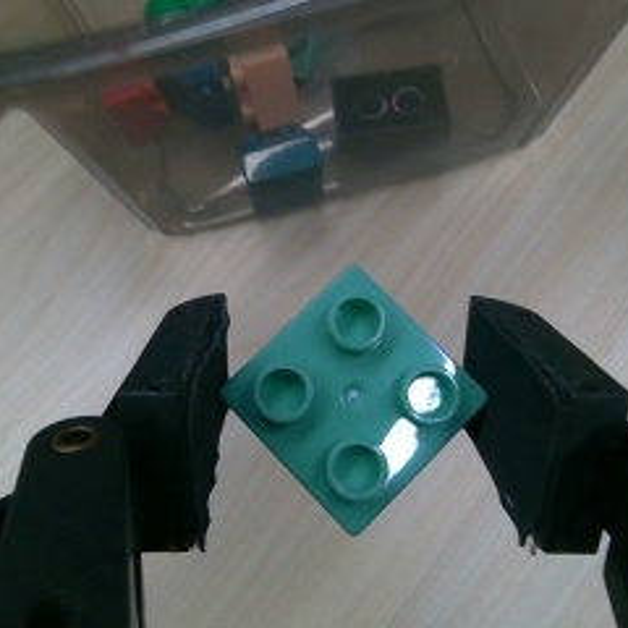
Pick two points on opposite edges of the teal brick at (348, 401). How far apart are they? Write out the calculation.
Actual size ≈ 3.1 cm
Endpoints: (285, 465), (420, 330)
Size in pixels = √((420 - 285)² + (465 - 330)²) = 191 px
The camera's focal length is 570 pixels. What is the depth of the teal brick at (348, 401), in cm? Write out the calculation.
Distance = focal length · actual size / size in pixels = 570 · 3.1 / 191 = 9.3 cm
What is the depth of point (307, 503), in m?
0.220
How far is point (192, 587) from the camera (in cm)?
21.4
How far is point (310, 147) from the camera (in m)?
0.207
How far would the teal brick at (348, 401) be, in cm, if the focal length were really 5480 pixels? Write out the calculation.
Distance = focal length · actual size / size in pixels = 5480 · 3.1 / 191 = 88.9 cm
